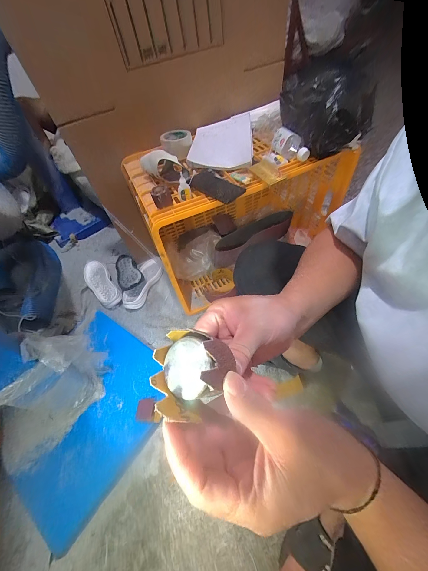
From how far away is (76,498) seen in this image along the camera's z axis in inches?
24.64

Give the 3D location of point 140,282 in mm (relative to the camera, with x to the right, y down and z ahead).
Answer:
(-315, -14, 1013)

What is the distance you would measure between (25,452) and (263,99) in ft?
5.922

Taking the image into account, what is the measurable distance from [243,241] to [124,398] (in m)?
0.738

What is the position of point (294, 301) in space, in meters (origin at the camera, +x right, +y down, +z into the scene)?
(0.090, 0.018, 0.263)

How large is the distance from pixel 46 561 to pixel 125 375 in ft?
1.469

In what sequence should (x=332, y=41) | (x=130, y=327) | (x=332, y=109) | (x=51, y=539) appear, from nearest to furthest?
(x=332, y=109) < (x=51, y=539) < (x=130, y=327) < (x=332, y=41)

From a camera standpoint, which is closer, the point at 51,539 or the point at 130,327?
the point at 51,539

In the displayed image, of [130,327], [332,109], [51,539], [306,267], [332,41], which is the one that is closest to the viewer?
[306,267]

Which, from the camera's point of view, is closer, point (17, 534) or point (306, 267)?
point (306, 267)

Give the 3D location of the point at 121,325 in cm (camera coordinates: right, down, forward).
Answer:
(-37.0, 16.0, 94.3)

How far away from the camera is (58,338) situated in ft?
2.011

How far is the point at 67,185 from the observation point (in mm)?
1220

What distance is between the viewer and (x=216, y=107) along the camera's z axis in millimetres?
1097

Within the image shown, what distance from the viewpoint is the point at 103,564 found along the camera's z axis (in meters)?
0.569

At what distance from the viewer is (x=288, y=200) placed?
3.790ft

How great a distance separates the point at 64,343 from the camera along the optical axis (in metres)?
0.621

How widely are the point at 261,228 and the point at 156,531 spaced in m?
1.024

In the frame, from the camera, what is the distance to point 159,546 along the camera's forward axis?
0.573 m

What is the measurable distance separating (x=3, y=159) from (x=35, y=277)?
54.4 centimetres

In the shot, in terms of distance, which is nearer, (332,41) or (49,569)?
(49,569)

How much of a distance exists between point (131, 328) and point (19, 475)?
0.508m

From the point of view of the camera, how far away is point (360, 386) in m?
0.505
